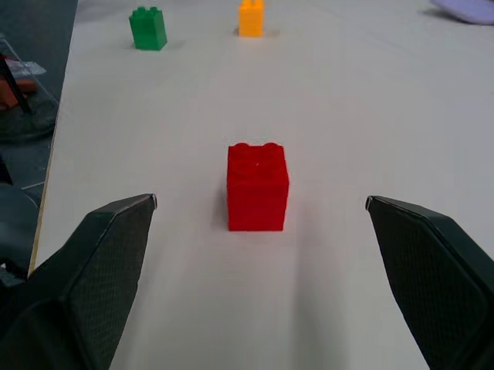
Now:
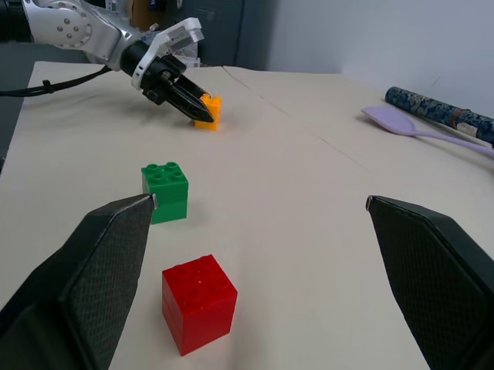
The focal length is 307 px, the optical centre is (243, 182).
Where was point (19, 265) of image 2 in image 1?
[86, 160]
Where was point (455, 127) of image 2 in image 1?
out of view
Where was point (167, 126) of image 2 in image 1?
[209, 38]
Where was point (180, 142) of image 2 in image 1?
[223, 52]
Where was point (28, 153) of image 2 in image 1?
[82, 72]
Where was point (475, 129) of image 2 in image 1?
out of view
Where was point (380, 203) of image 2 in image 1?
on the gripper
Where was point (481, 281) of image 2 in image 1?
on the gripper
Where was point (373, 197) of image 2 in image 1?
on the gripper
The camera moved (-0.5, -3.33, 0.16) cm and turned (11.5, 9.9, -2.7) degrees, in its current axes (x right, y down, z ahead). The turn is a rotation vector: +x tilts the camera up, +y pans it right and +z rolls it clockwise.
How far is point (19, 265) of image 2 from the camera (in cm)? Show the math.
In image 1: (86, 160)
Lens distortion: small
Corrected for the turn = (86, 160) rotated by (-11.5, -9.9, 2.7) degrees = (11, 213)
Parallax in y = 213 - 265 = -52 px
Pixels from centre = 213 - 182 = 31 px
Depth = (focal length · move down - pixels from centre · move ahead) / parallax = (307 · (-3.33) - 31 · 0.16) / (-52) = (-1022.31 - 4.96) / (-52) = -1027.27 / (-52) = 19.8 cm
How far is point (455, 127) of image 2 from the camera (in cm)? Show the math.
In image 1: out of view, so can't triangulate
Depth by eye ≈ 56.1 cm
